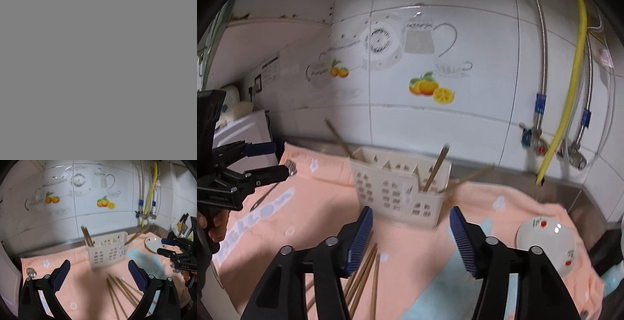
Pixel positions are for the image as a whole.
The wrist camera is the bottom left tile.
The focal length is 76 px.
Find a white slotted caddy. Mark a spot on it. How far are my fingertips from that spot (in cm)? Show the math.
Where the fingertips would meet: at (99, 259), depth ≈ 13.1 cm
White slotted caddy: at (108, 251), depth ≈ 29.1 cm
Forward = object depth - fingertip depth = 29.1 - 13.1 = 16.0 cm
Right of the fingertips ≈ 3.6 cm
Down from the fingertips ≈ 1.1 cm
Total distance = √(forward² + right² + down²) = √(16.0² + 3.6² + 1.1²) = 16.4 cm
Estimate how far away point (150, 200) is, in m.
0.392
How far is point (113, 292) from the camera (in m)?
0.239
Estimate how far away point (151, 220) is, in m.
0.541
